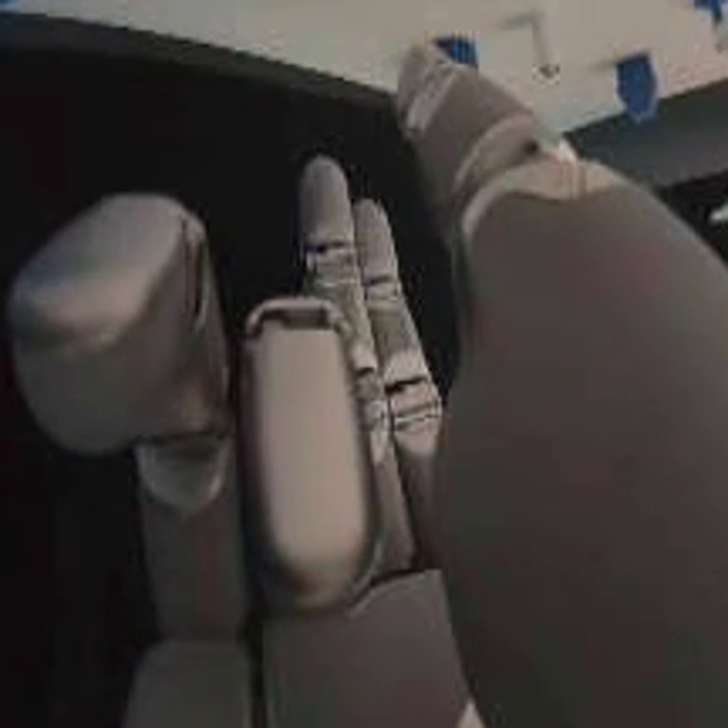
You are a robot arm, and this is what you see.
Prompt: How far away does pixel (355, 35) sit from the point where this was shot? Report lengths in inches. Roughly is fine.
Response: 6 in from the camera.

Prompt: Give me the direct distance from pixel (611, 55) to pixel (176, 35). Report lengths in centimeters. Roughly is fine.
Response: That's roughly 18 cm.

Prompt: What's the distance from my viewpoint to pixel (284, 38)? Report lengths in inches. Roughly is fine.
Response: It's roughly 6 in from the lens.

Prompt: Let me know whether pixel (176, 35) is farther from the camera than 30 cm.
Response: No

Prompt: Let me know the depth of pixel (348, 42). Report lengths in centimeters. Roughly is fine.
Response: Close to 15 cm.

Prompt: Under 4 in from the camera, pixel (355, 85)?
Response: No

